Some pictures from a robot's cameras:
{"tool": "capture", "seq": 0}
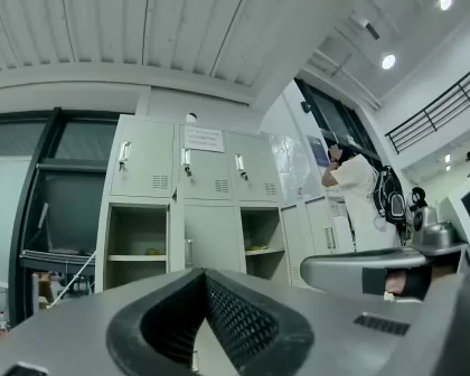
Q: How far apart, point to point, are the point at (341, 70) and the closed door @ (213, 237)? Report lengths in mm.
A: Roughly 6052 mm
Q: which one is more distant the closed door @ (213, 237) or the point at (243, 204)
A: The point at (243, 204)
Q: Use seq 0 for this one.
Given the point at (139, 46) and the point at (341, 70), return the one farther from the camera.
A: The point at (341, 70)
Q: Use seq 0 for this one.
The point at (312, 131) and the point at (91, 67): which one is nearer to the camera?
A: The point at (91, 67)
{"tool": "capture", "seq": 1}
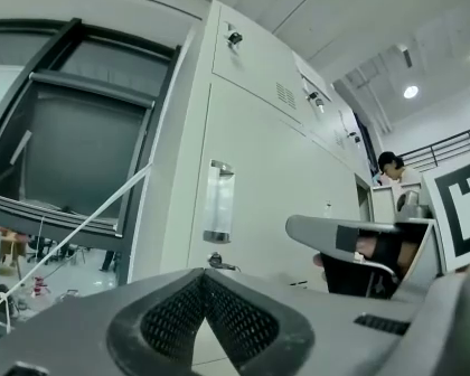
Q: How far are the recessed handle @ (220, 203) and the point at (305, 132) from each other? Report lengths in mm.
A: Roughly 312 mm
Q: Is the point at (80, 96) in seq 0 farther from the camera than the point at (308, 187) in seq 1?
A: Yes
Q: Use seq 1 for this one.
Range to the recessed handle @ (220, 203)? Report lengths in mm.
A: Roughly 219 mm
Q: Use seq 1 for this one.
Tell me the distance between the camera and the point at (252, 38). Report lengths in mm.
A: Roughly 409 mm
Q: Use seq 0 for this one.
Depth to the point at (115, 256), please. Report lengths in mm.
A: Roughly 522 mm
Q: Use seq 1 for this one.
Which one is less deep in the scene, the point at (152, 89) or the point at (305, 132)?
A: The point at (305, 132)
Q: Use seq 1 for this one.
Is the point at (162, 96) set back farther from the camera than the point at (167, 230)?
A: Yes
